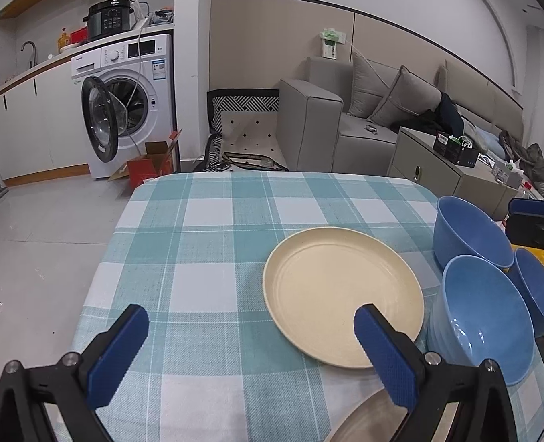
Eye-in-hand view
The depth gap between the table at <213, 249> and the farther surface at <299, 207> is 9.6 centimetres.
Checking the surface at <126, 268> against the surface at <162, 437>, the farther from the camera turns out to be the surface at <126, 268>.
The surface at <293, 57> lies at a distance from the table at <213, 249> of about 173.1 centimetres.
The surface at <70, 142> appears at a camera distance of 119.1 centimetres.
